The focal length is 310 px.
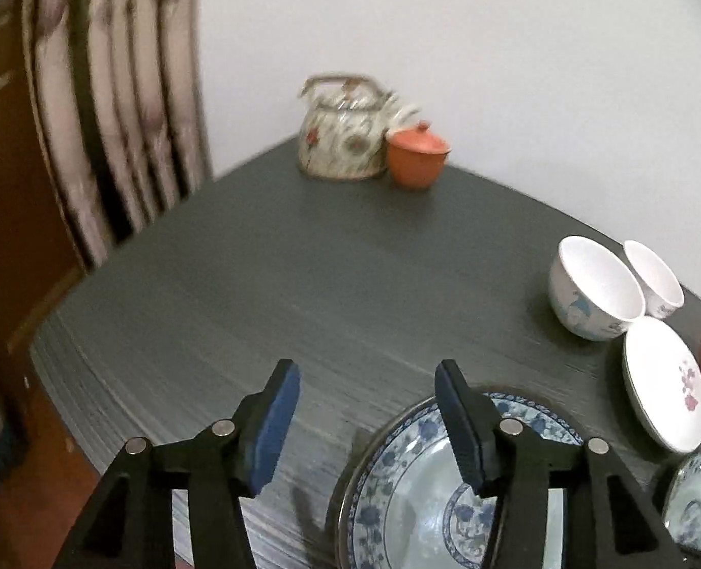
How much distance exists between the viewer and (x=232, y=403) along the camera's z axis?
19.6 cm

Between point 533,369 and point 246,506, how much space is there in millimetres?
241

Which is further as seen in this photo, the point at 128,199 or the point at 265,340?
the point at 128,199

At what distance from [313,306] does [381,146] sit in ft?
0.816

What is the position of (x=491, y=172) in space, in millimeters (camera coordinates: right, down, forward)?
(229, -185, 457)

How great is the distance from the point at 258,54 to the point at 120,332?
1.904 feet

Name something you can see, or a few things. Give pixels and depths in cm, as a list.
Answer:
- patterned teapot (344,139): 36.5 cm
- blue-patterned plate (420,510): 14.4 cm
- orange lidded cup (417,154): 35.1 cm
- dark table (318,287): 27.5 cm

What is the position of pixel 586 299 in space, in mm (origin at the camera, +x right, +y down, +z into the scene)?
(195, 12, 208)

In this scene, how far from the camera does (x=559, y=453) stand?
2.43 inches

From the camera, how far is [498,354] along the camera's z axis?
23.7cm

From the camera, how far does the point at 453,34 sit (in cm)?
34.0

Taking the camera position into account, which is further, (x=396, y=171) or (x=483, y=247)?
(x=396, y=171)

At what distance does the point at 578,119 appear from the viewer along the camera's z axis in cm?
32.6

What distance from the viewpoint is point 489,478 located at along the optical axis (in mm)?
62

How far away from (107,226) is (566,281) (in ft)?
2.849

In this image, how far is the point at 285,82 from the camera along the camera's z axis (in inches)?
20.50

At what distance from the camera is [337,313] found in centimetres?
25.6

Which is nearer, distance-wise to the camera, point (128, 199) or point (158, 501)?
point (158, 501)
